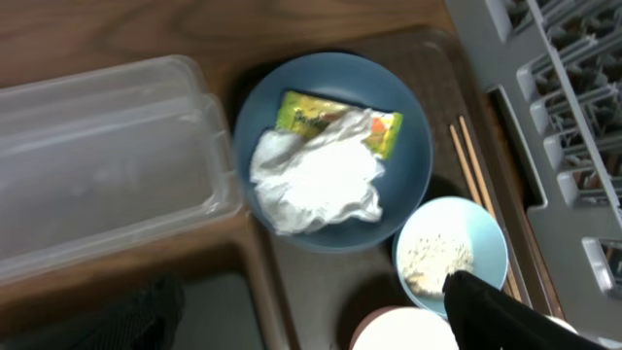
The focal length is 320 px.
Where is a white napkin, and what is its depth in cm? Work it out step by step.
Pixel: (312, 176)
Endpoints: (255, 189), (379, 162)
Apparent span = sqrt((379 - 255)**2 + (189 - 162)**2) = 127 px
Real span ~ 13.3 cm
Distance = focal length * real span / apparent span = 320 * 13.3 / 127 = 33.5 cm
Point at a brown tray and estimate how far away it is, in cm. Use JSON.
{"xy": [337, 286], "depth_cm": 34.6}
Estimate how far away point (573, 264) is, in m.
0.340
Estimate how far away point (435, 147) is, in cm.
37.9
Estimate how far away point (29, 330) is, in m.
0.315
